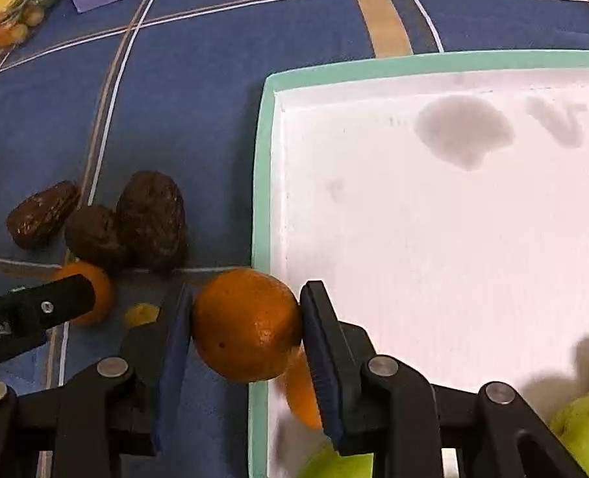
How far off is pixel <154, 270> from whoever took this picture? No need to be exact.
0.20 m
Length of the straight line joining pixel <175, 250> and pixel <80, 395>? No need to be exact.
0.14 m
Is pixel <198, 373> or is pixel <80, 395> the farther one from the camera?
Pixel <198, 373>
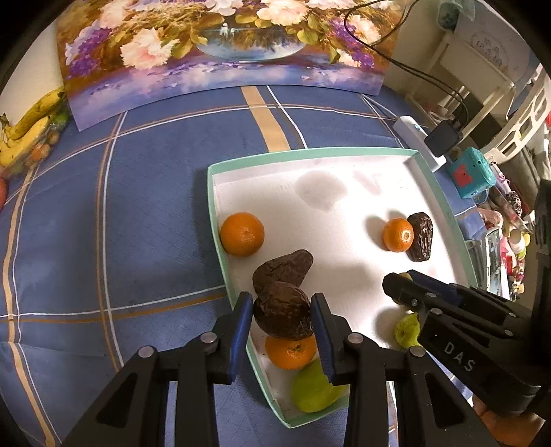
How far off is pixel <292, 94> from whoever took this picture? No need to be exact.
0.28 m
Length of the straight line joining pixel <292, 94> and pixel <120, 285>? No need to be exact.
0.35 m
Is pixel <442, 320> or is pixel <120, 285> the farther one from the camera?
Pixel <120, 285>
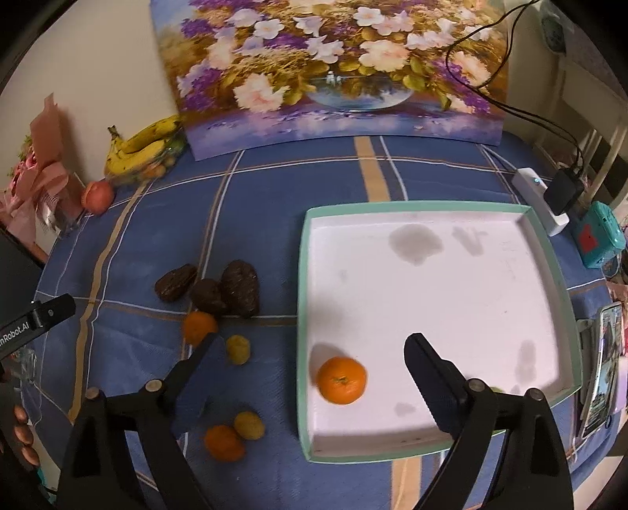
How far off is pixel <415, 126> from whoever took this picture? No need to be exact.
0.33 m
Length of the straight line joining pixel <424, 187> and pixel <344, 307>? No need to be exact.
0.19 m
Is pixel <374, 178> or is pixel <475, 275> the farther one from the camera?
Pixel <374, 178>
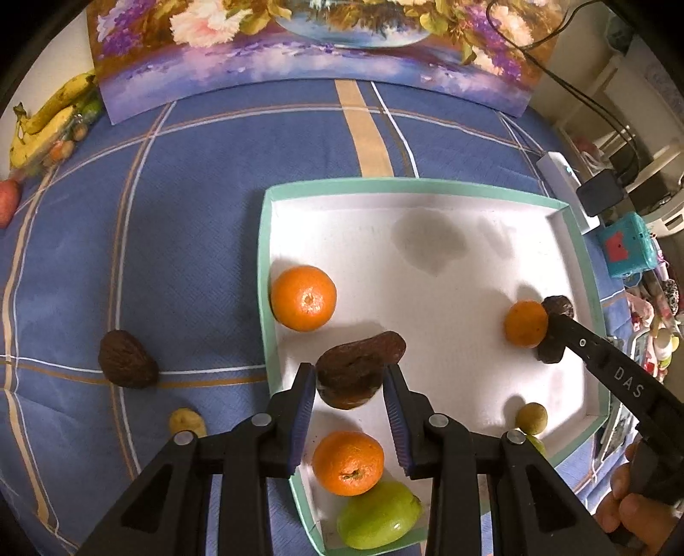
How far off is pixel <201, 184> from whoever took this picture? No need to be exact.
0.17 m
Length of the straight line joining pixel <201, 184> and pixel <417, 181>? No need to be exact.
0.16 m
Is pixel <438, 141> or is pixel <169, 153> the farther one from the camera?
Pixel <438, 141>
